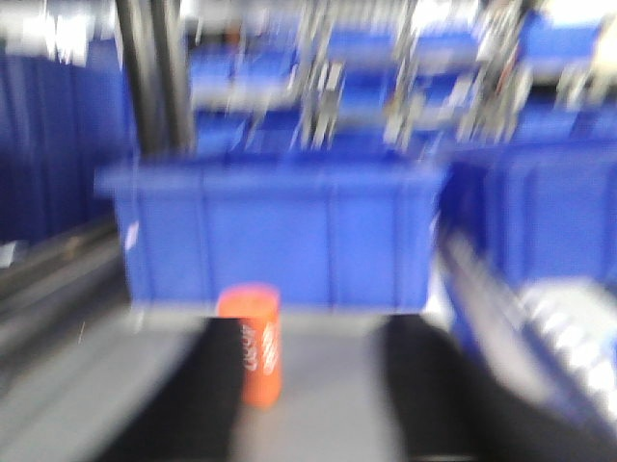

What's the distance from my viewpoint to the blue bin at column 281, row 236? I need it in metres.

approximately 0.498 meters

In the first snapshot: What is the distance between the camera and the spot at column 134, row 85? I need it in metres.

approximately 0.902 meters

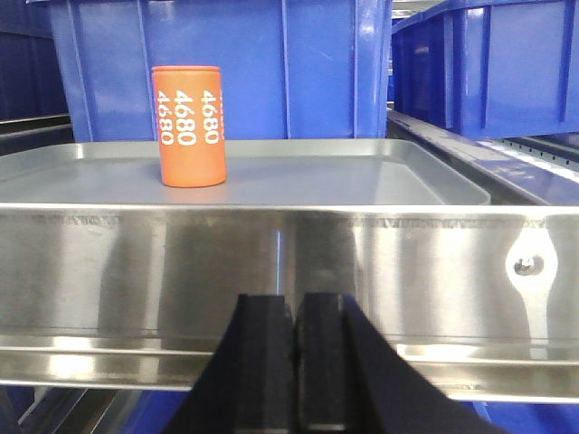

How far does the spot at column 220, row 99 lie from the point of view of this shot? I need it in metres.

approximately 0.312 meters

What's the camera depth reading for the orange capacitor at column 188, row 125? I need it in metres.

approximately 0.297 meters

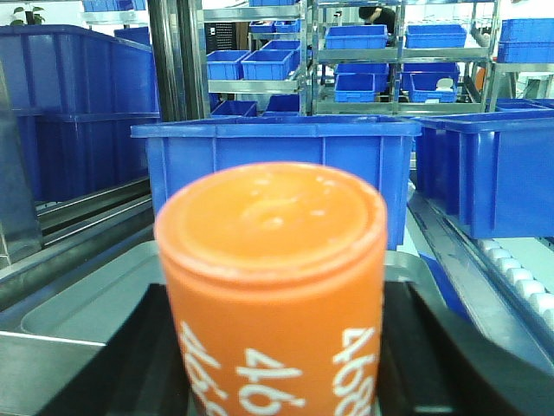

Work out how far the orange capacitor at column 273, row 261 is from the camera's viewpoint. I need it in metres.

approximately 0.071 meters

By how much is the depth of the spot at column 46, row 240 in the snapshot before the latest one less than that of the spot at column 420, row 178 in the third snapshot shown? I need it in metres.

0.661 meters

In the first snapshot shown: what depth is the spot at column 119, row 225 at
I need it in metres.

approximately 0.513 meters

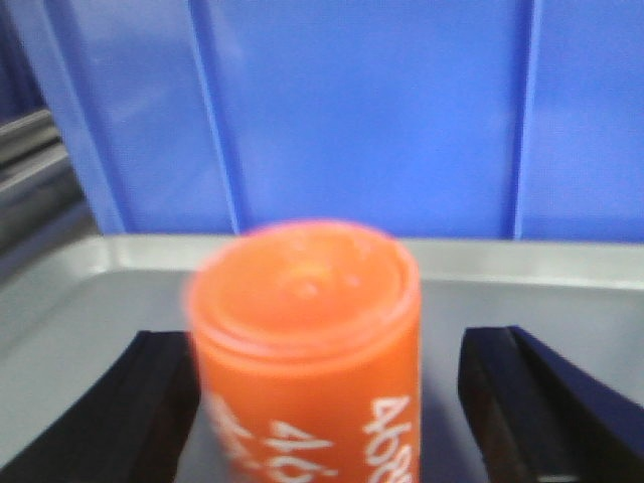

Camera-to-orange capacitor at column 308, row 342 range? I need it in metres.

approximately 0.082 meters

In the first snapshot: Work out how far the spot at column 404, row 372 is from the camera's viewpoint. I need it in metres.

approximately 0.102 meters

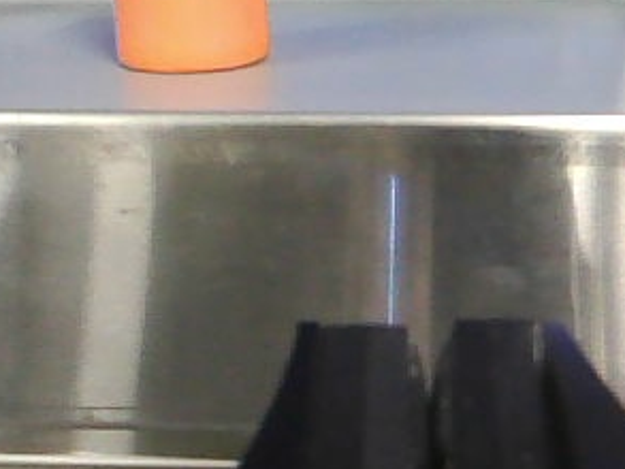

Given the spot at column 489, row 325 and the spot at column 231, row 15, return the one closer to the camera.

the spot at column 489, row 325

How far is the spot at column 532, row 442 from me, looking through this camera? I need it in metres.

approximately 0.093 meters

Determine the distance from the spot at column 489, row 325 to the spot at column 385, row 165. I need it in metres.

approximately 0.096 meters

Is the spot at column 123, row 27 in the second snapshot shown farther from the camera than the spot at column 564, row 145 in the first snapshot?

no

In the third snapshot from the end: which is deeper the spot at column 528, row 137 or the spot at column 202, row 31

the spot at column 202, row 31

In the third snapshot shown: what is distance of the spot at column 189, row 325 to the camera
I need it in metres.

approximately 0.079 meters

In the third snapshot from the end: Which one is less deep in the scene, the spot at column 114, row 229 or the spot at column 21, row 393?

the spot at column 21, row 393

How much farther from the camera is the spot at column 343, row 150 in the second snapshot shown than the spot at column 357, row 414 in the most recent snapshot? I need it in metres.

0.341 meters

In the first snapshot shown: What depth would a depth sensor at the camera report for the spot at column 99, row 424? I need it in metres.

approximately 0.354 meters

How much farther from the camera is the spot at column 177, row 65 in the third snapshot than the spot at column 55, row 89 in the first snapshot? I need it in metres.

0.173 meters

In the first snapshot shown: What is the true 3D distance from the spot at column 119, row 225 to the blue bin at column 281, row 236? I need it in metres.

approximately 0.175 meters

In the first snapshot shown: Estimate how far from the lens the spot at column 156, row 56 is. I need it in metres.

approximately 0.909 meters

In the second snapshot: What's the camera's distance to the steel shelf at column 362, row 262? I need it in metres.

approximately 0.204 meters

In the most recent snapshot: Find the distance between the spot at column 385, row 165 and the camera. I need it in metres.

approximately 0.203 meters

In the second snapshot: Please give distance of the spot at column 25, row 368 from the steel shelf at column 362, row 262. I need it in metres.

approximately 0.176 meters

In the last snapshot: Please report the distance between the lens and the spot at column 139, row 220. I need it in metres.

approximately 0.208 meters

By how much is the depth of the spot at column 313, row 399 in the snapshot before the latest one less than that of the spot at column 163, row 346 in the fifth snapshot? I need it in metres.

0.136 meters

